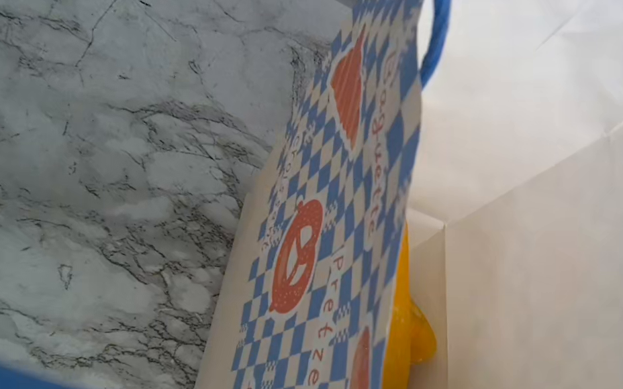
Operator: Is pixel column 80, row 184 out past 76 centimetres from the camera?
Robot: No.
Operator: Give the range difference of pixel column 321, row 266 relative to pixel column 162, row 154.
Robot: -24.7 centimetres.
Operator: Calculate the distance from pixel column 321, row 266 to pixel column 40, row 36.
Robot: 33.8 centimetres.
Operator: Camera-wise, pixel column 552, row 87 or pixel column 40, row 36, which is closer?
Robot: Pixel column 552, row 87.
